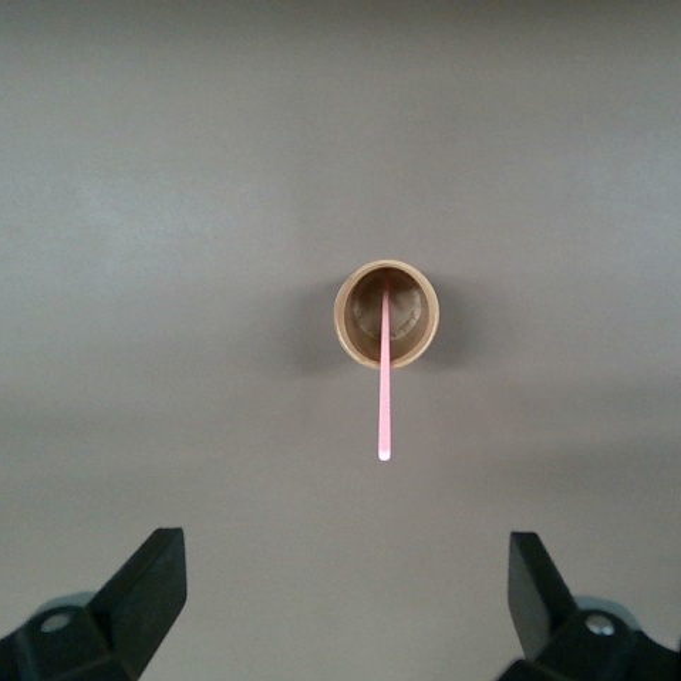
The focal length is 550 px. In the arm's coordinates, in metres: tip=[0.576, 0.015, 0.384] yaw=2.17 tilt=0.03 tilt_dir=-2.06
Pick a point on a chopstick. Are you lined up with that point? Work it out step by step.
Chopstick: at (385, 377)
Spot straight below the gripper: (380, 370)
Offset right in the image ≈ 0.007 m
Offset up in the image ≈ 0.014 m
Image right, in the arm's axes = (cos(yaw), sin(yaw)) = (cos(2.17), sin(2.17)) = (-0.564, 0.826)
Image up, in the arm's axes = (-sin(yaw), cos(yaw)) = (-0.826, -0.564)
Move = offset right × image right + offset up × image up = 0.007 × (-0.564, 0.826) + 0.014 × (-0.826, -0.564) = (-0.016, -0.002) m
New position = tip + move = (0.576, 0.015) + (-0.016, -0.002) = (0.560, 0.013) m
Length of the move = √((-0.016)² + (-0.002)²) = 0.016 m
Lined up (within 0.02 m)? 0.016 < 0.02, so yes
